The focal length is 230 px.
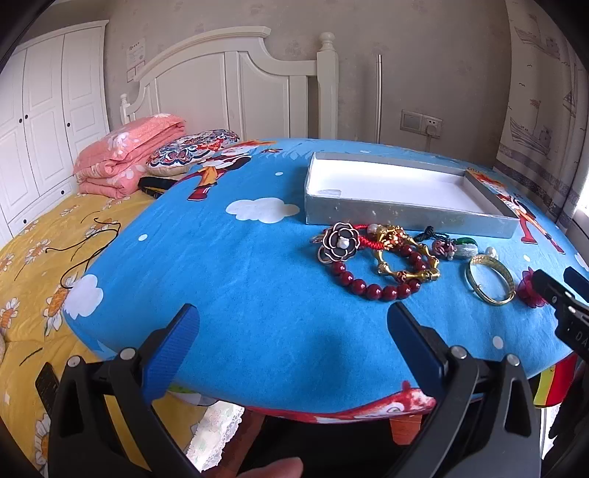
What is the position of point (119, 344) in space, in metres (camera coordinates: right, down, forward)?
(-0.130, 0.077, 0.119)

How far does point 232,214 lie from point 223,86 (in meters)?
0.96

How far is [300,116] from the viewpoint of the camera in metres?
0.84

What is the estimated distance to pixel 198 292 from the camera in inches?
6.49

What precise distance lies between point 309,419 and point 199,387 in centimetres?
6.8

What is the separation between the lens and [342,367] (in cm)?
11.6

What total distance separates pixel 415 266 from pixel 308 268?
0.298 ft

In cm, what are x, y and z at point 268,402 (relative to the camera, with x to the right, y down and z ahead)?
(-1.4, 8.9, 10.2)

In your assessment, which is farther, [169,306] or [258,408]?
[169,306]

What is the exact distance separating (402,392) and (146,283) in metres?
0.21

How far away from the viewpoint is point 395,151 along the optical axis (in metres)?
0.49

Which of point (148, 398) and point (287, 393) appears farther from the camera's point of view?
point (287, 393)

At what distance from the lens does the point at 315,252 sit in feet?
0.66

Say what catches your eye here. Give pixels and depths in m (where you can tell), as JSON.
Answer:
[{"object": "gold bangle", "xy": [491, 281]}, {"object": "red flower brooch", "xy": [530, 291]}, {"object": "shallow grey box", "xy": [405, 211], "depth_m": 0.207}, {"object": "black flower brooch", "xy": [341, 241], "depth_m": 0.168}, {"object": "yellow quilt", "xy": [33, 257]}, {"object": "dark red bead bracelet", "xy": [363, 285]}]

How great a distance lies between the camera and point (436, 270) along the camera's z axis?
0.16 m

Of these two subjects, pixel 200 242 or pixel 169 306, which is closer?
pixel 169 306

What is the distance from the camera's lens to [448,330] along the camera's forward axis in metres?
0.12

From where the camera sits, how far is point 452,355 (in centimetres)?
6.0
